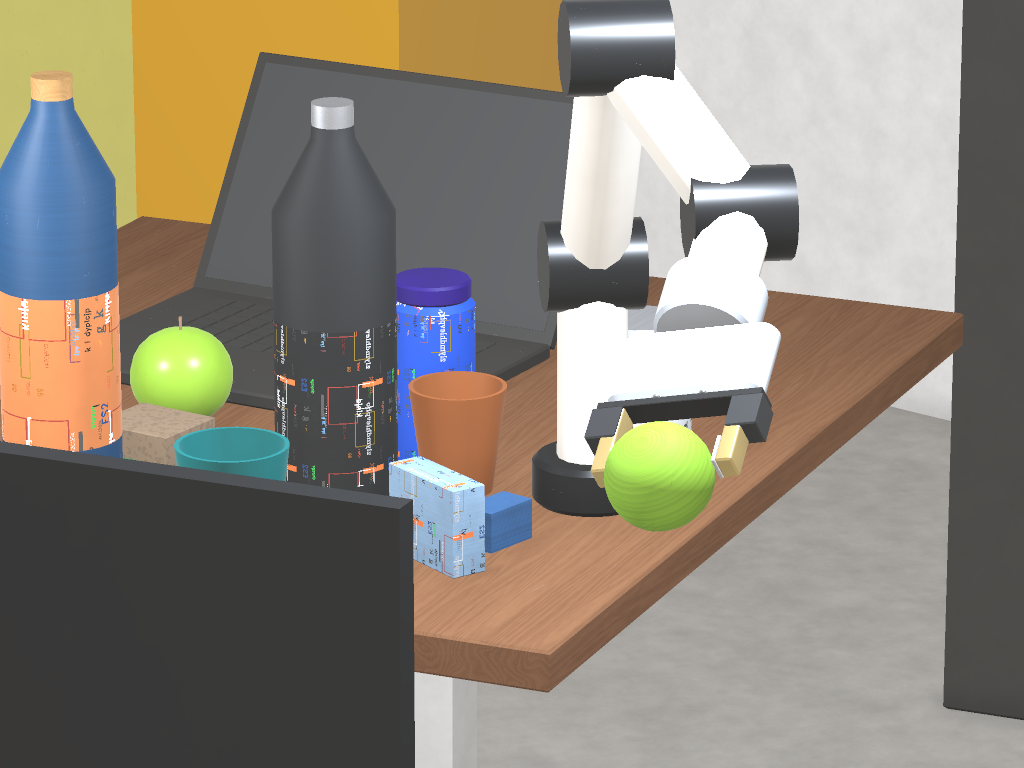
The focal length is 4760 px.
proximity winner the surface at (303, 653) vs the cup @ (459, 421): The surface at (303, 653)
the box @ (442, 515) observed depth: 3.3 meters
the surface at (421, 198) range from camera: 3.9 meters
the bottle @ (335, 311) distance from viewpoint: 3.3 meters
